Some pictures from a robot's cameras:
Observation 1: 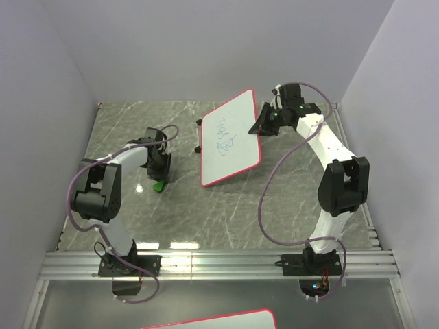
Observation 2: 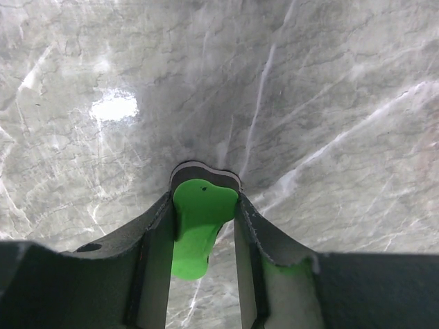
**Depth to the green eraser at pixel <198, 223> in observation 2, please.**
Somewhere near 5.4 in.

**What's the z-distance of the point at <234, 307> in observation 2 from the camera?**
The camera is 8.8 in from the point at <234, 307> in observation 2.

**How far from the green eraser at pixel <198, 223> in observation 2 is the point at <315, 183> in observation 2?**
The distance is about 2.9 in.

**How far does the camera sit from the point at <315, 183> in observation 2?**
The camera is 6.2 in from the point at <315, 183> in observation 2.

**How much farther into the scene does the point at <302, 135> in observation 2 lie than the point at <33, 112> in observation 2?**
Around 0.8 in deeper.

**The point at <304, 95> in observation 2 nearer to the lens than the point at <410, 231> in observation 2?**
Yes

